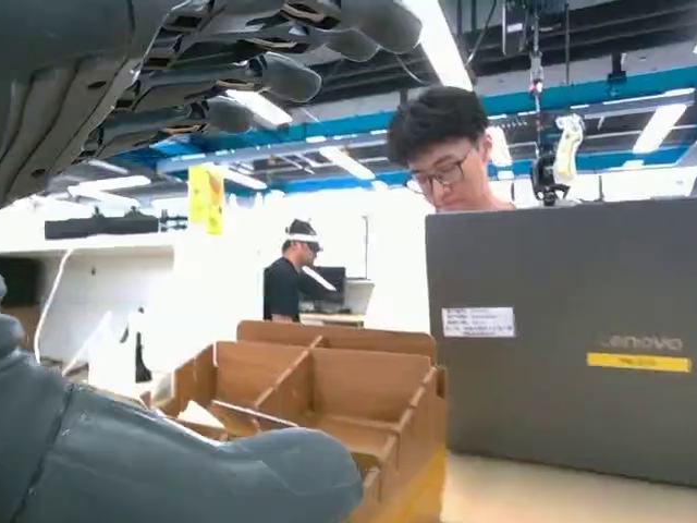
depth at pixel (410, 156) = 87 centimeters
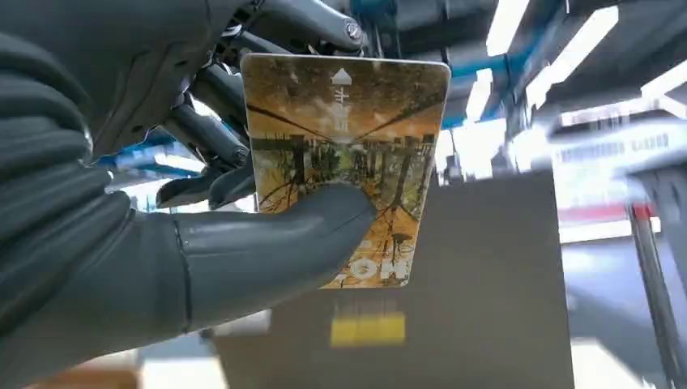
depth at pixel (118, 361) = 25 centimeters
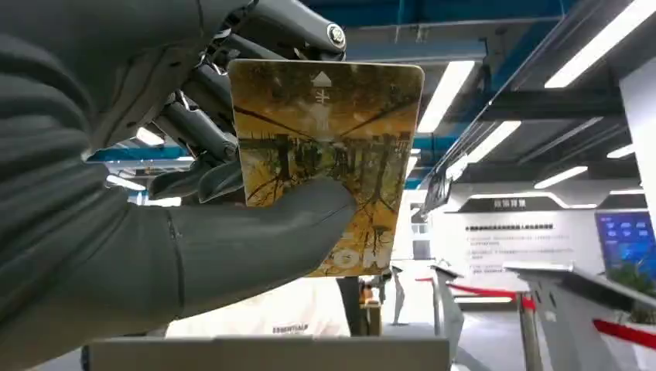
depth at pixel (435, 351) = 30 centimeters
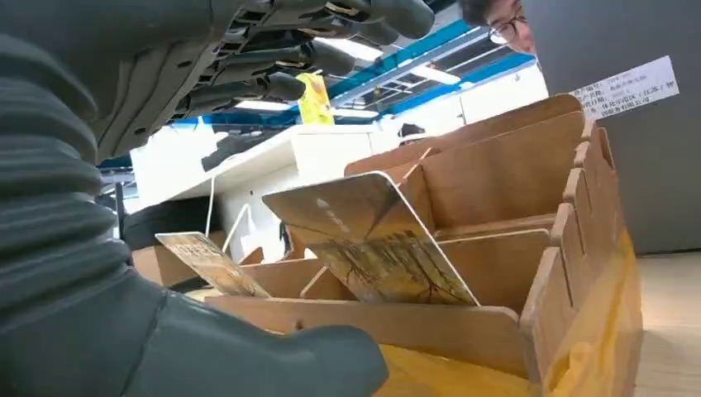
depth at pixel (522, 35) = 68 centimeters
